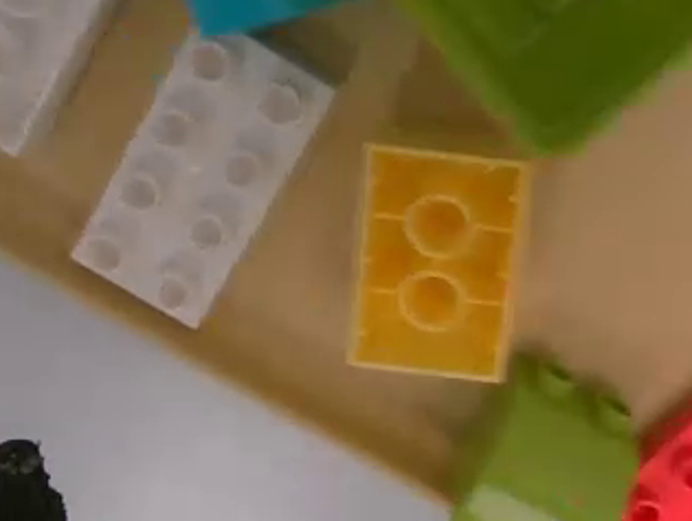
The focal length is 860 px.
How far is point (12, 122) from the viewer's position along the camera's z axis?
0.634 feet

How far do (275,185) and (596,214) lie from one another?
71 mm

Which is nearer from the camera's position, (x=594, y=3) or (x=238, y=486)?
(x=594, y=3)

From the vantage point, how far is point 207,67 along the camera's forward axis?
17.8cm

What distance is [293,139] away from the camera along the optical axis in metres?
0.181

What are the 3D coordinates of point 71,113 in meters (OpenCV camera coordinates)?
(-0.060, -0.033, 0.198)

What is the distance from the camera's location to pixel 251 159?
0.597 ft

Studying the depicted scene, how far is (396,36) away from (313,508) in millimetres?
121

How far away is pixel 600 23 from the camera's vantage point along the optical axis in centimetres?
14.3

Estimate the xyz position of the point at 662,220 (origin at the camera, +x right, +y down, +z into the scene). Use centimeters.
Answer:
(7.1, -0.9, 18.5)

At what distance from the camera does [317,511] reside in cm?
22.7

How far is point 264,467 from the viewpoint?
8.84 inches

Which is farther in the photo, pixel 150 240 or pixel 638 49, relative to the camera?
pixel 150 240

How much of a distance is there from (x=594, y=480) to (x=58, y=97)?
5.58 inches

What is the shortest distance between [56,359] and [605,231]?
0.136 meters

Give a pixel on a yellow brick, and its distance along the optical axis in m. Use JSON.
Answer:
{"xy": [436, 260], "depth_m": 0.175}

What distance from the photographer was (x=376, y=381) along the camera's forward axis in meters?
0.210

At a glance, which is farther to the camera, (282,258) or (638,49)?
(282,258)
